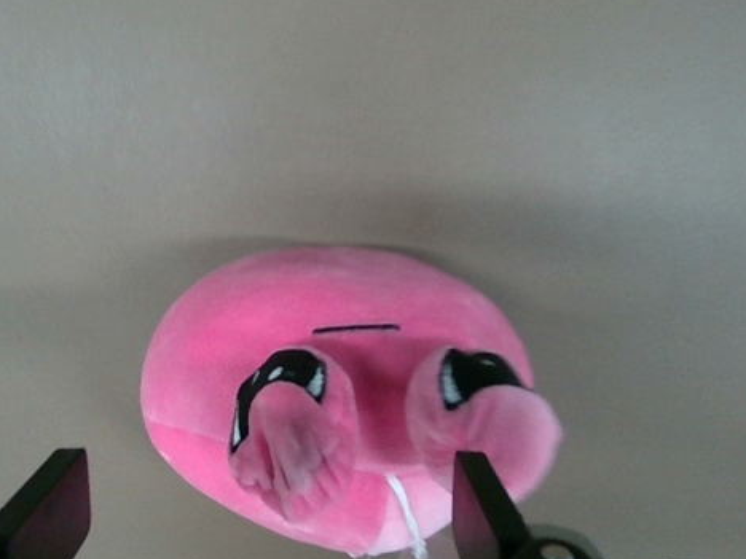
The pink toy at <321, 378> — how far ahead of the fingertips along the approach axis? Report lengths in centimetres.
4.0 cm
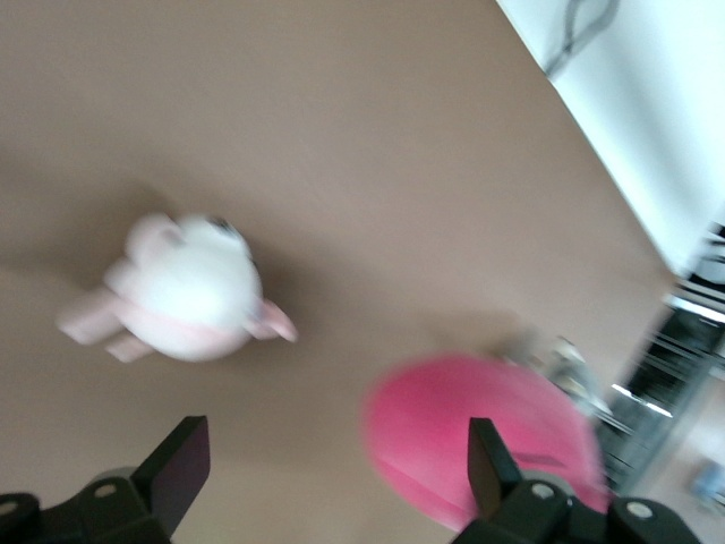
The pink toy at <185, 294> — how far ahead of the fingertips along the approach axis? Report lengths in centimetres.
15.2 cm
